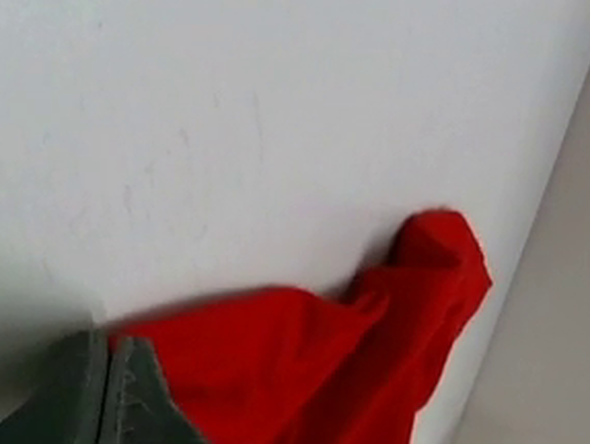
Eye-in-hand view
Of the pair pixel column 329, row 202 and pixel column 3, row 21, the one farther out is pixel column 329, row 202.
Pixel column 582, row 280 is at a depth of 60.3 cm.
The image puts pixel column 369, row 262 at a depth of 28.1 cm.
From the viewpoint of this photo, pixel column 342, row 389 is 26.6 cm away.
Relative to the camera, pixel column 432, row 321 sits at a depth of 27.6 cm.
The scene depth at pixel column 188, row 38 is 13.4 cm.
The distance of pixel column 188, row 38 from pixel column 3, row 21 is about 4.1 cm.
